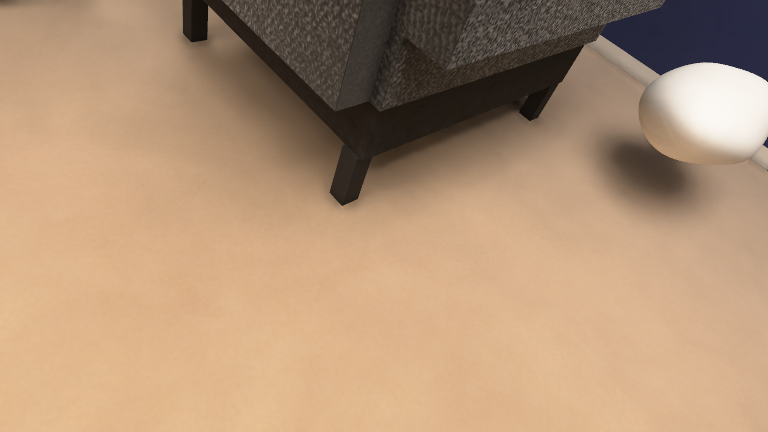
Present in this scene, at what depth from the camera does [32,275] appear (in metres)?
1.070

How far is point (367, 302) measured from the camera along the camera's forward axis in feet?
4.105

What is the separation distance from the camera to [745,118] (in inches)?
60.10

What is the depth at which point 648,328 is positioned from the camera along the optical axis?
1.450 metres

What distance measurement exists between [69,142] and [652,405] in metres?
1.626

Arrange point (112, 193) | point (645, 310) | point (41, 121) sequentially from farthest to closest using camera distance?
point (645, 310) → point (41, 121) → point (112, 193)

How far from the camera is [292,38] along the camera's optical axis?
1.135 metres

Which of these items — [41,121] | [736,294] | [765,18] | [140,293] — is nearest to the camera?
[140,293]

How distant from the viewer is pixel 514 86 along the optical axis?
1.636m

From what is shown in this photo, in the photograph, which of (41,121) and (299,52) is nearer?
(299,52)

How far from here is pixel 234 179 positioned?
1396 mm

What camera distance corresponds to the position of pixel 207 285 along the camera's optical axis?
3.820 ft

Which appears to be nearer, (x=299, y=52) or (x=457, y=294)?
(x=299, y=52)

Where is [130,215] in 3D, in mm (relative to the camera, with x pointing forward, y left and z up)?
(1231, 609, 1)

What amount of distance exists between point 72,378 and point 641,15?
264.0 centimetres

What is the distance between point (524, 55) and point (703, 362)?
994 millimetres

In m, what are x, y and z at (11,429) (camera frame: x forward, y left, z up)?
(0.883, 0.642, -0.368)

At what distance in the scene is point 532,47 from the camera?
1.472 meters

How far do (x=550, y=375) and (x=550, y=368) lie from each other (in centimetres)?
1.9

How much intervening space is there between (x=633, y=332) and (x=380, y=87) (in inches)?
38.28

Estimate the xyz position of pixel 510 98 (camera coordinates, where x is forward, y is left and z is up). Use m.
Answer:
(1.684, -0.416, 0.386)

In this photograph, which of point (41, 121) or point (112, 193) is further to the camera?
point (41, 121)

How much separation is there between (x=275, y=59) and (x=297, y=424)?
37.60 inches
